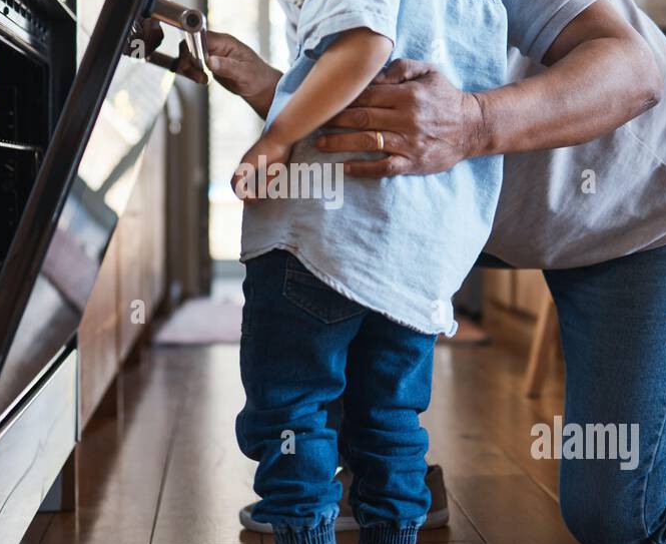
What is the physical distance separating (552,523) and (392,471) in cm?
52

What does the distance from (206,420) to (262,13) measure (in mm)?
3595

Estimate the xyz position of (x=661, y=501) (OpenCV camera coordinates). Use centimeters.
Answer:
(38, 27, 127)

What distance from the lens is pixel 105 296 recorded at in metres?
1.91

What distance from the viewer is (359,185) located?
952mm

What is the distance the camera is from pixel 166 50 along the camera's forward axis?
3.91 ft

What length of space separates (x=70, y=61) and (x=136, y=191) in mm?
1033

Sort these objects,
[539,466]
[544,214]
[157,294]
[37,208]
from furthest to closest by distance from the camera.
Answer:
1. [157,294]
2. [539,466]
3. [544,214]
4. [37,208]

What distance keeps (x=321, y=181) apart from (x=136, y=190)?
1.58 metres

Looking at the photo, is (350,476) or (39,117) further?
(350,476)

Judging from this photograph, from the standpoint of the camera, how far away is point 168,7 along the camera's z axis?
100 cm

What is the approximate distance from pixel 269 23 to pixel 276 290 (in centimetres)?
462

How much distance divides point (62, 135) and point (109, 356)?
1.14 m

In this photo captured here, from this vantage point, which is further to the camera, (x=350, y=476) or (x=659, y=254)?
(x=350, y=476)

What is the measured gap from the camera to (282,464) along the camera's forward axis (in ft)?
3.28

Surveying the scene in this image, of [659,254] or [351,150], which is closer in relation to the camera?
[351,150]

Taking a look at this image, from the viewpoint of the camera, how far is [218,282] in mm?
5732

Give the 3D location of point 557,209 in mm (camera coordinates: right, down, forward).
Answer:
(245, -68, 1177)

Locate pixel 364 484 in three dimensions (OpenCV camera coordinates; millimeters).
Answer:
(30, 209, 1067)

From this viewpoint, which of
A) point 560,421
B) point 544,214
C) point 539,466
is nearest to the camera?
point 544,214

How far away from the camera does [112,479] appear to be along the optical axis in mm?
1706

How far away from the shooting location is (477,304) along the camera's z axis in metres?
3.99

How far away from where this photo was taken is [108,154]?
1.06 metres
